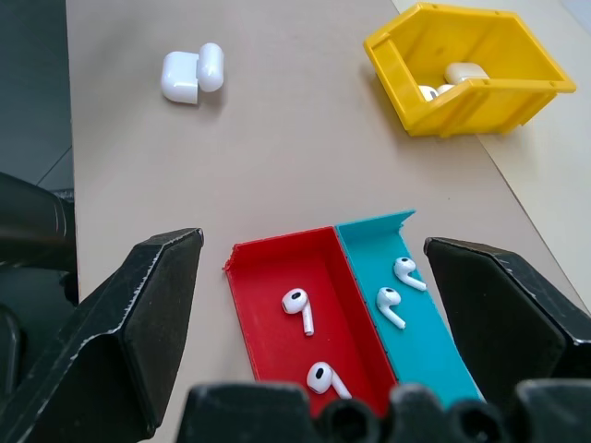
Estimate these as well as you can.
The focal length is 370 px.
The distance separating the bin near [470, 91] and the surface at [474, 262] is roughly 284 mm.
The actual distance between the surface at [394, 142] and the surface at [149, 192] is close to 229 mm.
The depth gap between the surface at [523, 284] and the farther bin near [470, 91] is 243 mm.
